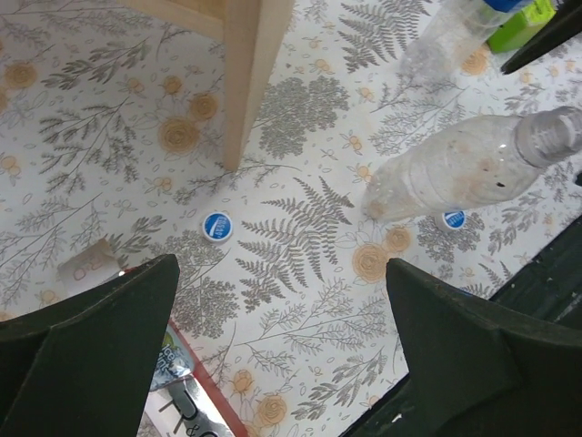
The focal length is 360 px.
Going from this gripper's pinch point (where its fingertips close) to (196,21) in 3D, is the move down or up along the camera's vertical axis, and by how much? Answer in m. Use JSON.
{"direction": "up", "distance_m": 0.108}

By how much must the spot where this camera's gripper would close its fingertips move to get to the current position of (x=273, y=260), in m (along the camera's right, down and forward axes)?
(-0.009, 0.021, 0.210)

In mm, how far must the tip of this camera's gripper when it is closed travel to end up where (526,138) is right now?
166

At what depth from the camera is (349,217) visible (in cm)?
38.0

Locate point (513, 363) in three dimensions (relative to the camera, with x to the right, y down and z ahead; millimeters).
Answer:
(43, 27, 67)

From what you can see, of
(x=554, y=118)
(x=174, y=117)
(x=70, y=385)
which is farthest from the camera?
(x=174, y=117)

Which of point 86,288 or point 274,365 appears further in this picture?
point 274,365

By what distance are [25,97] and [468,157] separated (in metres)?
0.395

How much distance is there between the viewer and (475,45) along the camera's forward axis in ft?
1.186

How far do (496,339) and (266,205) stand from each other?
11.95 inches

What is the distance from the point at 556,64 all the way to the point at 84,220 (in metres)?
0.597

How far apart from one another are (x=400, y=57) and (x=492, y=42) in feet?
0.409

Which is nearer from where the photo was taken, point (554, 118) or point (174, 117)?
point (554, 118)

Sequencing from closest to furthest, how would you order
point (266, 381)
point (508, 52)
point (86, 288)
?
point (86, 288)
point (266, 381)
point (508, 52)

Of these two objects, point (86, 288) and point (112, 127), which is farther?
point (112, 127)

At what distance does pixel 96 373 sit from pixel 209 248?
0.863ft

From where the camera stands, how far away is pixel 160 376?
11.35 inches

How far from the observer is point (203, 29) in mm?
163

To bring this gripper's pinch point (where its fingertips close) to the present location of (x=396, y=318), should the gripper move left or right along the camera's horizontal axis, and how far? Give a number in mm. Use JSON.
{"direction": "right", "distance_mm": 45}

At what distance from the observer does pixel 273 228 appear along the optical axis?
1.195ft

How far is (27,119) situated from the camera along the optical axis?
0.339m

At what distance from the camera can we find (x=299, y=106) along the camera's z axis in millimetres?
389

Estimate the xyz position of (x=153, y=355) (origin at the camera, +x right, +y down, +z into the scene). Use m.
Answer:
(-0.046, 0.047, 0.125)

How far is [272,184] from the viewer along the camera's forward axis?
1.216ft

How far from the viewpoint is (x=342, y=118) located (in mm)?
396

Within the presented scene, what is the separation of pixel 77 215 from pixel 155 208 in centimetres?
7.1

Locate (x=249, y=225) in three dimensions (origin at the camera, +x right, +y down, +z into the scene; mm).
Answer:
(-34, 4, 360)
